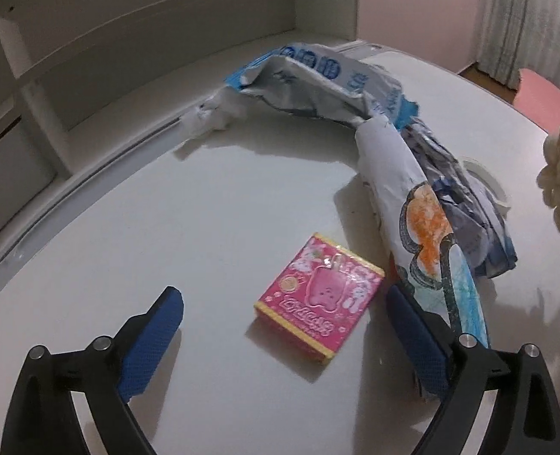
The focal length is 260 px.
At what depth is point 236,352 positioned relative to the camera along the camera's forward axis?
114 millimetres

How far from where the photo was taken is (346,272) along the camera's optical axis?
117 mm

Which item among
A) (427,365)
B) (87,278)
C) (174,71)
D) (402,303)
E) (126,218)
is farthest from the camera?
(174,71)

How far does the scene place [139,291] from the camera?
13.4 cm

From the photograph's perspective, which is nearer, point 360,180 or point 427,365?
point 427,365

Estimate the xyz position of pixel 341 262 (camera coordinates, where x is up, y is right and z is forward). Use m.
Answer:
(-0.016, 0.028, 0.120)

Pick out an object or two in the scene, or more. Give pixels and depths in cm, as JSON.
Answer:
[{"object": "rolled drawing", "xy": [423, 210], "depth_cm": 10.9}, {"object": "pink box", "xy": [320, 301], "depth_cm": 11.0}]

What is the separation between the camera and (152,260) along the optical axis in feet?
0.48

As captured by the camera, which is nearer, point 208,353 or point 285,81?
point 208,353

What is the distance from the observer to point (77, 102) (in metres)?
0.26

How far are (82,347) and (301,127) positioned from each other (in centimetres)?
23.0

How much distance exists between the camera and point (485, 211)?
11.4 centimetres

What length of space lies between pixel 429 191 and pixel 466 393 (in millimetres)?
94

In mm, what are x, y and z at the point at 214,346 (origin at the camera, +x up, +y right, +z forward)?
(-58, -32, 116)

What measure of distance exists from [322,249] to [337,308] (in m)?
0.03

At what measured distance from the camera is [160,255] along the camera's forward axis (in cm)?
14.7

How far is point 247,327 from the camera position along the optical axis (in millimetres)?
122

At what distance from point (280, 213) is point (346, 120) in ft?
0.28
